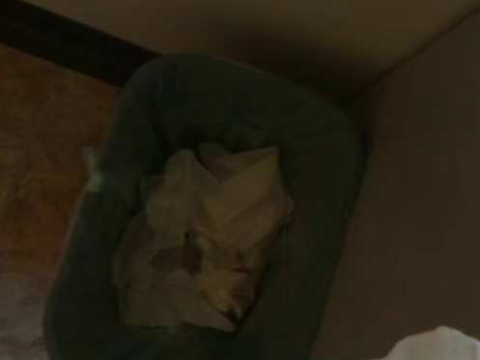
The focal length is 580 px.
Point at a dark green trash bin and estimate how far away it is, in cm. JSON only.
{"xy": [324, 174], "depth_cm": 68.3}
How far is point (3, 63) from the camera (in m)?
0.99
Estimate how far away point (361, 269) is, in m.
0.55
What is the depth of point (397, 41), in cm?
62.0
